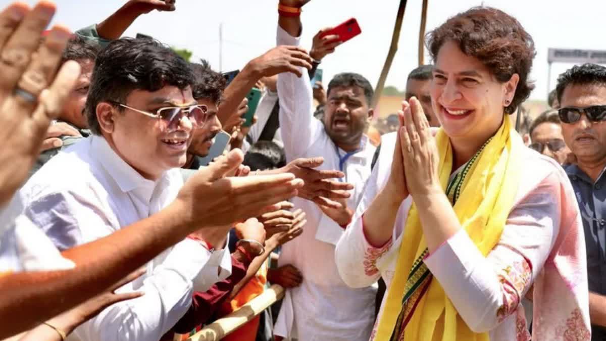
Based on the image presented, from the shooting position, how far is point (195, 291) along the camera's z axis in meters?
2.58

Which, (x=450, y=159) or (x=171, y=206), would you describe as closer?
(x=171, y=206)

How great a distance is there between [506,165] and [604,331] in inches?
46.1

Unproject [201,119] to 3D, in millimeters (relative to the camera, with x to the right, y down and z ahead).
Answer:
(-392, -197, 2672)

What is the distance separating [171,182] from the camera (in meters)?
2.65

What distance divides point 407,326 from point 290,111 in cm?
203

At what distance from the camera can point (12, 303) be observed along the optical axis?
4.40 ft

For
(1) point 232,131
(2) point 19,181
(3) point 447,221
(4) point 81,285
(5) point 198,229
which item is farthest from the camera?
(1) point 232,131

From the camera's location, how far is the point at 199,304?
110 inches

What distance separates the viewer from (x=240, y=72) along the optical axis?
388 centimetres

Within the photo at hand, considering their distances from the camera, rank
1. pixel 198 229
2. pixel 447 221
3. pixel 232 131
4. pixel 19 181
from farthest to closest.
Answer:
1. pixel 232 131
2. pixel 447 221
3. pixel 198 229
4. pixel 19 181

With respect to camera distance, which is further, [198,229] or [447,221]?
[447,221]

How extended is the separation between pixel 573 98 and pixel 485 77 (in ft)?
4.21

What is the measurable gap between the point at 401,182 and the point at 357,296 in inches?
84.1

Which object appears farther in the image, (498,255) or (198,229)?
(498,255)

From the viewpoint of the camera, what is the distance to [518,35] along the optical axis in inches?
95.1

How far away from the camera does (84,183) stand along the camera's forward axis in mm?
2258

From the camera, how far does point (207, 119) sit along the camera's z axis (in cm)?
362

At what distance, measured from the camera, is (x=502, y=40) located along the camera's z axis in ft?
7.73

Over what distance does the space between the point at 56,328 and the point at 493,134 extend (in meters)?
1.57

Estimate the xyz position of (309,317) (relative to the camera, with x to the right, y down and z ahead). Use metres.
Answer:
(0.04, 0.90, 4.26)

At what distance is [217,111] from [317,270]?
1.18m

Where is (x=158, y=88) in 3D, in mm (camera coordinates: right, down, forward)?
(-524, -297, 2518)
